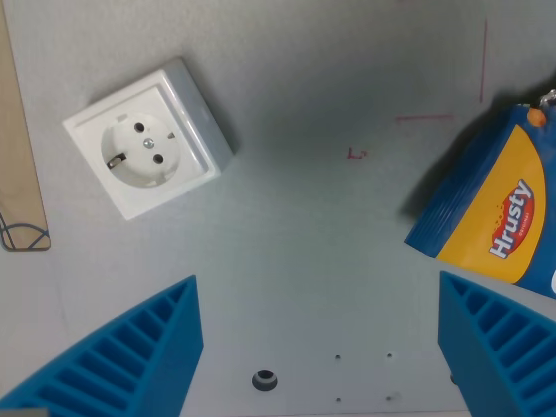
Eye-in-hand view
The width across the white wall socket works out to 7 cm.
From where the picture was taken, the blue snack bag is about 35 cm away.
